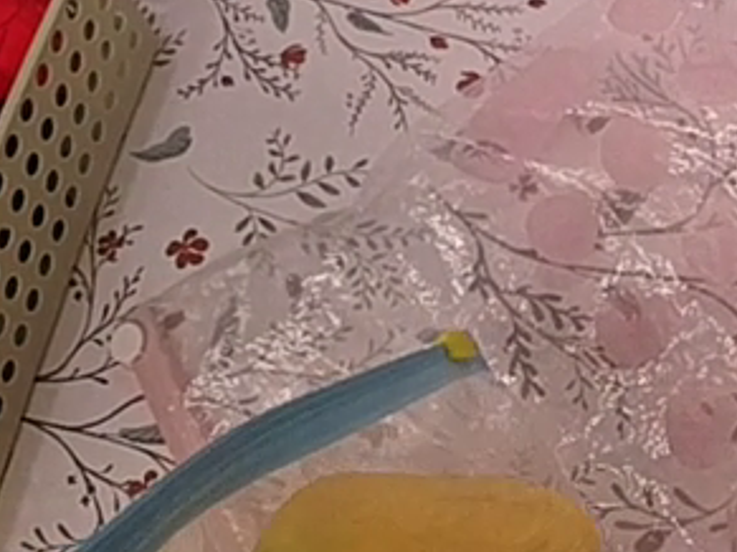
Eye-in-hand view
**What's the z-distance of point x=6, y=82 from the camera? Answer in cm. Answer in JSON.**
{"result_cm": 32.6}

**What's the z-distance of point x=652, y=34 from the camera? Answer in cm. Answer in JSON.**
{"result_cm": 32.4}

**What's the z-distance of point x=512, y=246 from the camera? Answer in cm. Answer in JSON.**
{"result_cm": 30.8}

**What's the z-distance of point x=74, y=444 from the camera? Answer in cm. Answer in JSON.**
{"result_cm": 31.8}

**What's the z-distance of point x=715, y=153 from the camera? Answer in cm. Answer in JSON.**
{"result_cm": 30.2}

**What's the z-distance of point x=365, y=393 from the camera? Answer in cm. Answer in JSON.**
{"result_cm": 29.6}

